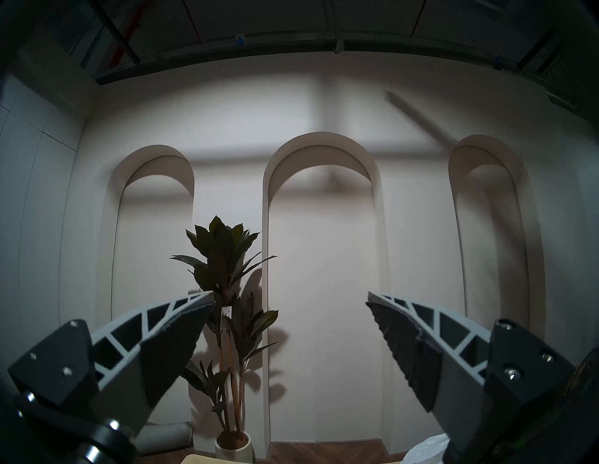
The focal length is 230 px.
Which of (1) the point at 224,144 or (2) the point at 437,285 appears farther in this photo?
(1) the point at 224,144

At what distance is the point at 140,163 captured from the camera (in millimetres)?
1777

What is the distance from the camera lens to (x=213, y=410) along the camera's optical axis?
98.8cm

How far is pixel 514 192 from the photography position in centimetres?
162.2

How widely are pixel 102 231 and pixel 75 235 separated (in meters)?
0.282

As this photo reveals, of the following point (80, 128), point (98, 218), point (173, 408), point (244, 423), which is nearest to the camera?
point (244, 423)

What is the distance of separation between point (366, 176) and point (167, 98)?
174.4 cm

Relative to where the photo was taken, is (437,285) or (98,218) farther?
(98,218)

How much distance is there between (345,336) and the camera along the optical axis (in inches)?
59.52

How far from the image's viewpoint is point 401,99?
1.605m

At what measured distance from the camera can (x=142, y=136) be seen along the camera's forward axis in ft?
5.450

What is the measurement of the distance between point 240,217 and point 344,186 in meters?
0.796

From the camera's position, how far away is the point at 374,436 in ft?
4.476

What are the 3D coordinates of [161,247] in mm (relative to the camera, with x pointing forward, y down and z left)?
(1667, 126, 1020)

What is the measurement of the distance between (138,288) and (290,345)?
1.227m

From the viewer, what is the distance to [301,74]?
168.6cm

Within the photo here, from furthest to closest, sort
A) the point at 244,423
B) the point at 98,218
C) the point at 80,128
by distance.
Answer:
the point at 80,128
the point at 98,218
the point at 244,423

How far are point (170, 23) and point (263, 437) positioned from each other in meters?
5.023

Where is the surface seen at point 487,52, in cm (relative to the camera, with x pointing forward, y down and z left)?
(166.5, -178.2, -191.9)

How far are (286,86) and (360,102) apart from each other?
0.583 metres

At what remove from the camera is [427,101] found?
62.80 inches

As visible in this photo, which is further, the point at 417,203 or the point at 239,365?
the point at 417,203

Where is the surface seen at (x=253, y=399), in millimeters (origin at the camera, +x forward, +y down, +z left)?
(1286, 1039, 254)
